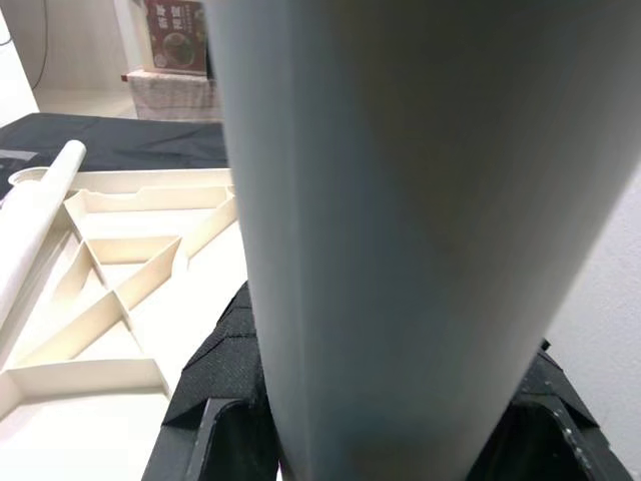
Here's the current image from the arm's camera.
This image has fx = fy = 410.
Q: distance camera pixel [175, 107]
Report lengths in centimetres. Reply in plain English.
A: The estimated depth of pixel [175, 107] from the camera is 106.6 centimetres.
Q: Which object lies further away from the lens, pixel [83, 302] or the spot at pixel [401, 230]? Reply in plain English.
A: Between pixel [83, 302] and the spot at pixel [401, 230], the greater distance from the camera belongs to pixel [83, 302].
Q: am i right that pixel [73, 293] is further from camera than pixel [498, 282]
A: yes
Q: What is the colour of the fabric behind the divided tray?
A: The fabric behind the divided tray is black.
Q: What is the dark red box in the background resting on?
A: The dark red box is resting on a stand covered with a patterned cloth.
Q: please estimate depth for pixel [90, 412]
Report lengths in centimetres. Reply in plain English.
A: From the viewpoint of this photo, pixel [90, 412] is 29.1 centimetres away.
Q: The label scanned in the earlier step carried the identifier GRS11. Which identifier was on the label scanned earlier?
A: GRS11
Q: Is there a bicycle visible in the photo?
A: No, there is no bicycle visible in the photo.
